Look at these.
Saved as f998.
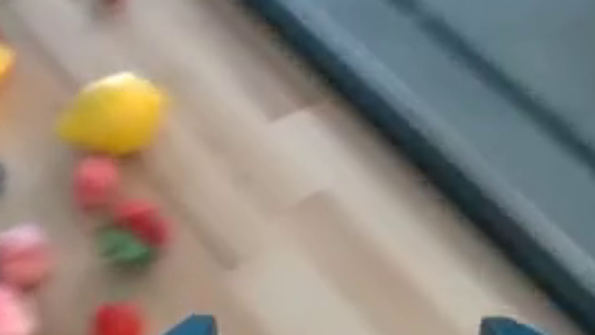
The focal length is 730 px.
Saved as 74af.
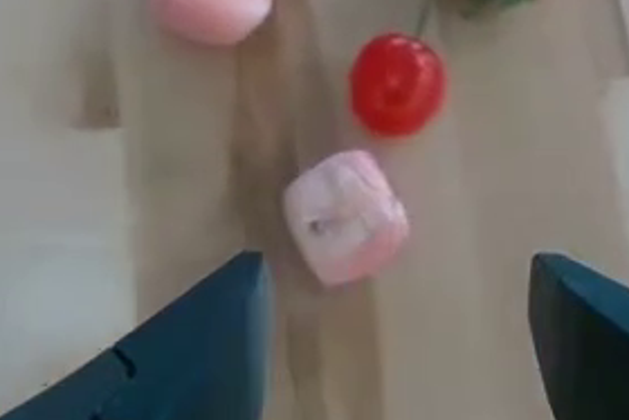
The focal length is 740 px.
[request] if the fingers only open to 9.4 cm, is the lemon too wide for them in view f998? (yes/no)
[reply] no
